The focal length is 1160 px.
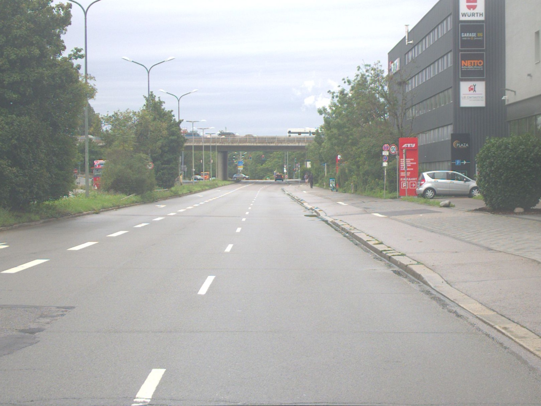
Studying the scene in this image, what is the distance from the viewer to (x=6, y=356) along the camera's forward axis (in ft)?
31.9

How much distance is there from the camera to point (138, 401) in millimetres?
7898

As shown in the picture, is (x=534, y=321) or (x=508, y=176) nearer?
(x=534, y=321)

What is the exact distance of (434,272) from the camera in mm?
17193

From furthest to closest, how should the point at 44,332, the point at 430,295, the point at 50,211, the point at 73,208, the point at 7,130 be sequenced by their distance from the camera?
the point at 73,208
the point at 50,211
the point at 7,130
the point at 430,295
the point at 44,332

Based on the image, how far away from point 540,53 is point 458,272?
40.2 meters

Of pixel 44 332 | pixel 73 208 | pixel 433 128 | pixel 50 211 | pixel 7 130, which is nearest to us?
pixel 44 332

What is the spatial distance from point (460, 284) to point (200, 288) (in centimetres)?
357

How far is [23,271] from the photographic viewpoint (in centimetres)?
1815

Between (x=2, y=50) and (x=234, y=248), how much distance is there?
12897mm

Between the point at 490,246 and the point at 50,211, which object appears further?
the point at 50,211

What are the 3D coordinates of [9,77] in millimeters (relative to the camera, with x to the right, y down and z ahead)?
(-7551, -3610, 33613)

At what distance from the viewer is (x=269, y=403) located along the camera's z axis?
787cm

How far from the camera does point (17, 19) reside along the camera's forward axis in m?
33.7

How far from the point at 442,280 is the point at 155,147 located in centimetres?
6055

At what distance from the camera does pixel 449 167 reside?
64829 millimetres

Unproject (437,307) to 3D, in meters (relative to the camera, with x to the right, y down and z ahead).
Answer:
(1.97, 1.22, 13.64)

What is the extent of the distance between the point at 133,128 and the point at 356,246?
47243 millimetres

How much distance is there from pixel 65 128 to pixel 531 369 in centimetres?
3174

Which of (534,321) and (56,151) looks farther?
(56,151)

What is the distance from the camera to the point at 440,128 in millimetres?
79112

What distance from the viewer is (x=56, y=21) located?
113ft

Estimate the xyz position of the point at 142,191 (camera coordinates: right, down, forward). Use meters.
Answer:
(-7.34, -0.66, 66.60)
